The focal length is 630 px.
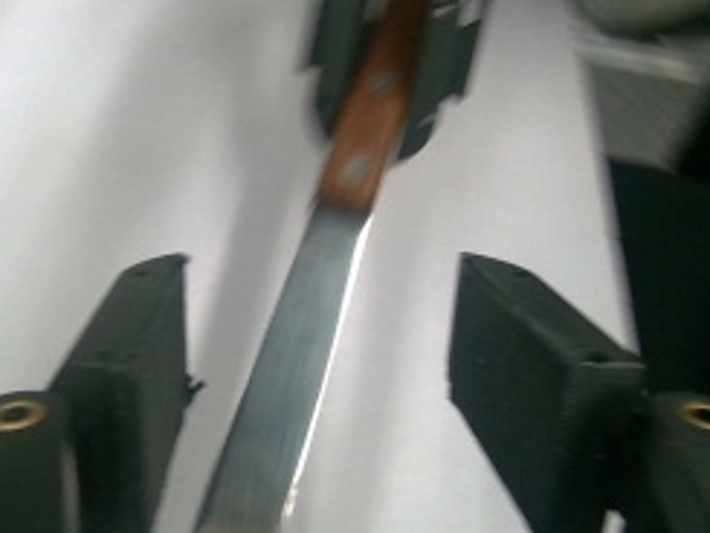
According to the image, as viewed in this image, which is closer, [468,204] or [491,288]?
[491,288]

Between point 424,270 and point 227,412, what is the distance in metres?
0.08

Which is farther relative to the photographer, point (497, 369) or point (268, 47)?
point (268, 47)

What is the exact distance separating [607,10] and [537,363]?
1.49 meters

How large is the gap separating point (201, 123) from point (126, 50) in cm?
4.9

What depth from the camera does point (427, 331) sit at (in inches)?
7.59

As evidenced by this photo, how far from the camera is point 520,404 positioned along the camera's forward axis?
8.4cm

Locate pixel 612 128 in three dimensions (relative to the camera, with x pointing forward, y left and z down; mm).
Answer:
(1188, -450, -244)

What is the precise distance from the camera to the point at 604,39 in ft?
4.37

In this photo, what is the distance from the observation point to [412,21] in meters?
0.16

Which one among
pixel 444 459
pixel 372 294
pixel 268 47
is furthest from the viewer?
pixel 268 47

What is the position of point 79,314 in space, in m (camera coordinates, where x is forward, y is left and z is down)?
(0.173, 0.080, 0.014)

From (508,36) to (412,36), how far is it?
12.6cm

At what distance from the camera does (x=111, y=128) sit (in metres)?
0.21

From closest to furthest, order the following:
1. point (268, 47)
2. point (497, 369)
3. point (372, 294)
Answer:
point (497, 369) < point (372, 294) < point (268, 47)

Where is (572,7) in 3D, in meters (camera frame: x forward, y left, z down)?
(0.289, -0.093, -0.113)

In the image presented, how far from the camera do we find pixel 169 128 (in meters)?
0.21

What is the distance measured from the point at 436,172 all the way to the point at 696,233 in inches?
6.35

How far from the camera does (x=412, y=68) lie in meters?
0.16

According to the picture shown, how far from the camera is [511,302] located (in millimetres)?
87

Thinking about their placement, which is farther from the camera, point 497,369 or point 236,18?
point 236,18

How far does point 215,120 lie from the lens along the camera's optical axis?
0.22 meters
